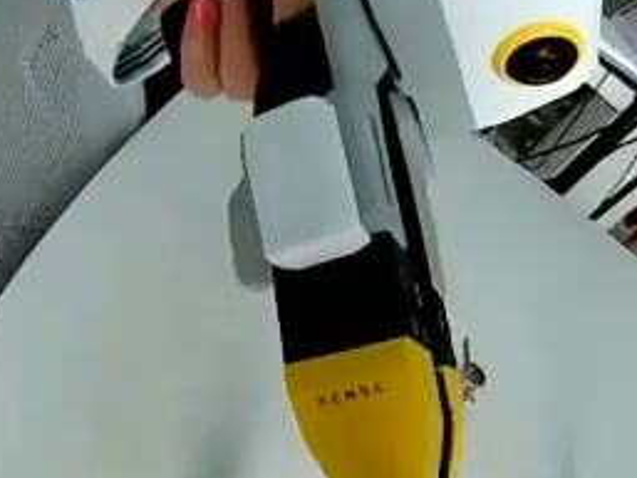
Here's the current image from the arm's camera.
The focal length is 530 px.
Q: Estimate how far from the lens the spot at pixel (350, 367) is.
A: approximately 97 millimeters
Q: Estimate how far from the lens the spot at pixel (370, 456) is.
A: approximately 92 millimeters
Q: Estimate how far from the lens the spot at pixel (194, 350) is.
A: approximately 254 millimeters
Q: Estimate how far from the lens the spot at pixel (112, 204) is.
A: approximately 292 millimeters
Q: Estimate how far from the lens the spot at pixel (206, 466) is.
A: approximately 217 millimeters
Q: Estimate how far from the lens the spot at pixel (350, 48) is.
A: approximately 119 millimeters
